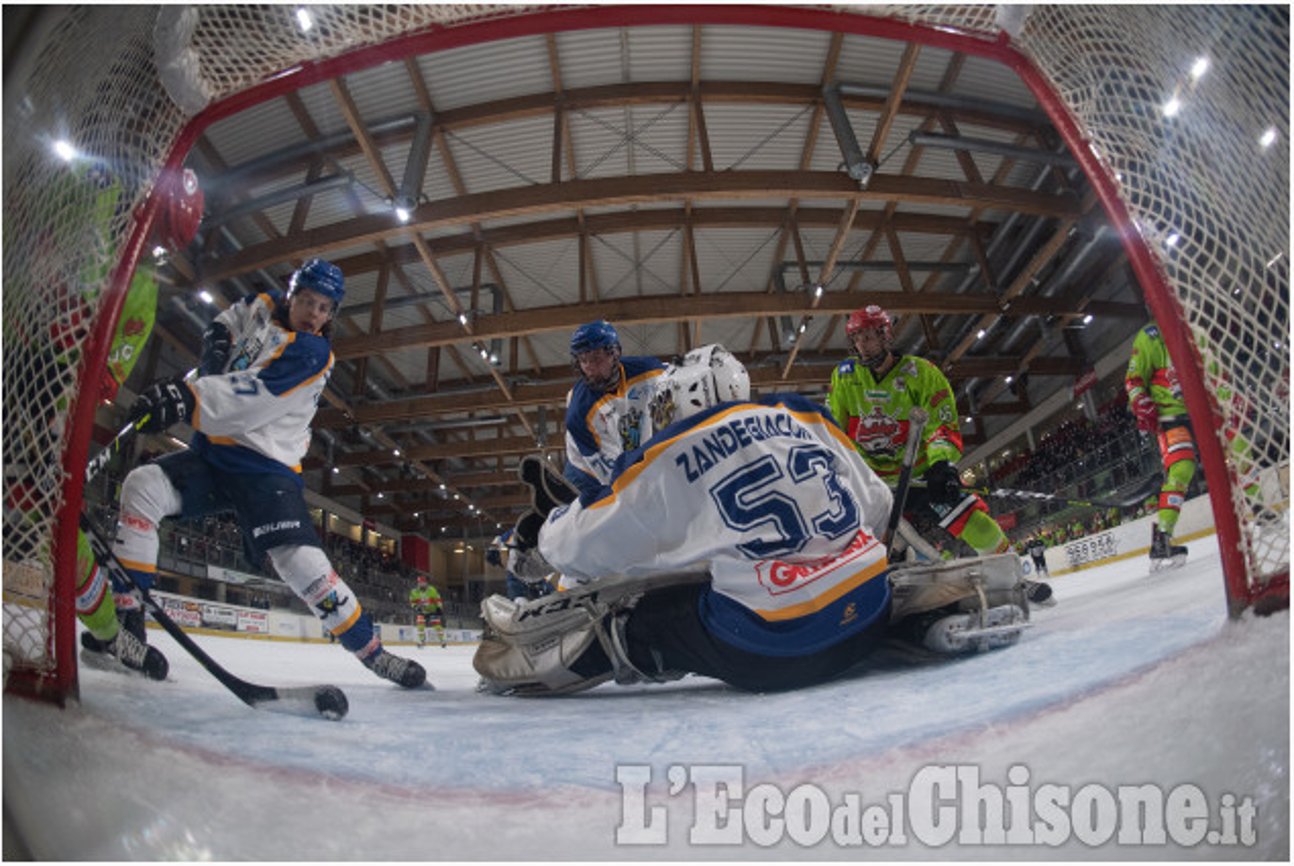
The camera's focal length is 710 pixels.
**Question:** From the image, estimate how long the goalie helmet located at (699, 386) really is. A rough figure will do.
**Answer:** 1 foot

**Question:** is the white hockey sock located at (143, 520) thinner than 1 foot across
Options: Yes | No
**Answer:** Yes

**Question:** What is the Euclidean distance between the hockey stick located at (243, 689) and the hockey player in white jersey located at (704, 551)?
Options: 7 feet | 12 feet | 4 feet | 20 feet
**Answer:** 4 feet

